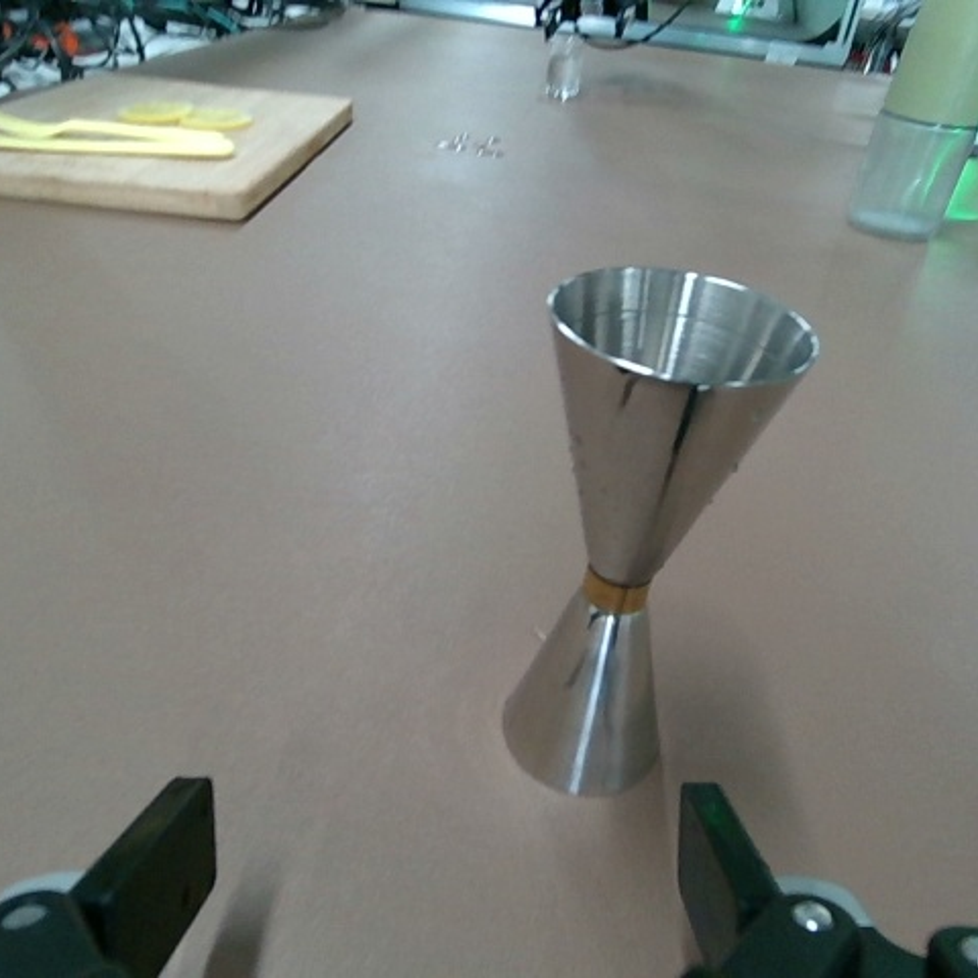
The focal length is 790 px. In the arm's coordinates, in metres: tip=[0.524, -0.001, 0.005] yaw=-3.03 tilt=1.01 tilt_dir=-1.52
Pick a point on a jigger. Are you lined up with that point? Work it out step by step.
Jigger: at (703, 367)
Where the gripper would land, going straight down: (448, 844)
Gap right in the image ≈ 0.046 m
Gap up in the image ≈ 0.047 m
Image right, in the arm's axes = (cos(yaw), sin(yaw)) = (cos(-3.03), sin(-3.03)) = (-0.994, -0.111)
Image up, in the arm's axes = (-sin(yaw), cos(yaw)) = (0.111, -0.994)
Move = gap right × image right + gap up × image up = 0.046 × (-0.994, -0.111) + 0.047 × (0.111, -0.994) = (-0.041, -0.052) m
Goal = tip + move = (0.524, -0.001) + (-0.041, -0.052) = (0.483, -0.053) m
Length of the move = √((-0.041)² + (-0.052)²) = 0.066 m
Lined up (within 0.02 m)? 0.066 ≥ 0.02, so no
